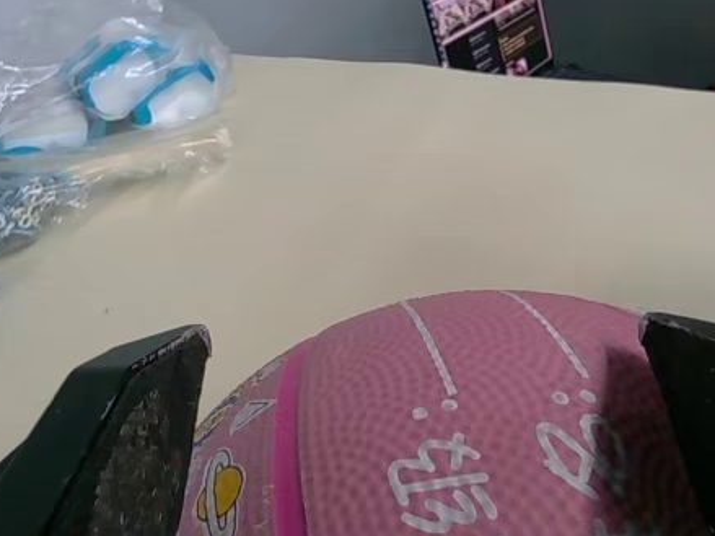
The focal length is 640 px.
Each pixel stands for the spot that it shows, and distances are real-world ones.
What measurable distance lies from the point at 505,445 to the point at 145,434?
0.045 m

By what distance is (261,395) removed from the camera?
4.52 inches

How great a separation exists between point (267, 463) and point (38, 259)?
1.299 ft

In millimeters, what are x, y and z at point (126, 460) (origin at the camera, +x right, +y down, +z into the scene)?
(-25, 21, 70)

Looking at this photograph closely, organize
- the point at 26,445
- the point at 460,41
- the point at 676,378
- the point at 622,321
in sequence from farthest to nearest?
the point at 460,41 > the point at 622,321 > the point at 676,378 > the point at 26,445

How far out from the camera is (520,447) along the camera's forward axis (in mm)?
83

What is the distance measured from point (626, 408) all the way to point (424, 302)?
4.3 centimetres

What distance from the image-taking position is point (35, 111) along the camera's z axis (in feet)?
1.780

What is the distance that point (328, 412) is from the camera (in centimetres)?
9.5

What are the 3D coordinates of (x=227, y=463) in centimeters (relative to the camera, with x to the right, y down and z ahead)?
(-2.1, 3.2, 10.3)

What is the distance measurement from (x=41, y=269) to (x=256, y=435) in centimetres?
37.6

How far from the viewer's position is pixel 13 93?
1.825 feet

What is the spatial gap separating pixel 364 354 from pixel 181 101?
48.4cm

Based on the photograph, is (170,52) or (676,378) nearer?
(676,378)

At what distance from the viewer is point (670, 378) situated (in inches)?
3.48

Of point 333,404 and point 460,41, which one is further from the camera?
point 460,41

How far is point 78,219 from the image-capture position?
472 mm

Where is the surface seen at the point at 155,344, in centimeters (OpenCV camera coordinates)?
(-2.8, 1.0, 8.7)

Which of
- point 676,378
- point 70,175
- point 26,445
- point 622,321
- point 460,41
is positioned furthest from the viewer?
point 460,41

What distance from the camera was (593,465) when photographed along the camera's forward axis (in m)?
0.081

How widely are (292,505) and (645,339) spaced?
5.8 centimetres

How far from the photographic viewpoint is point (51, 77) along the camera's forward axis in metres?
0.560

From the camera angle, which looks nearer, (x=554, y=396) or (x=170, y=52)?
(x=554, y=396)
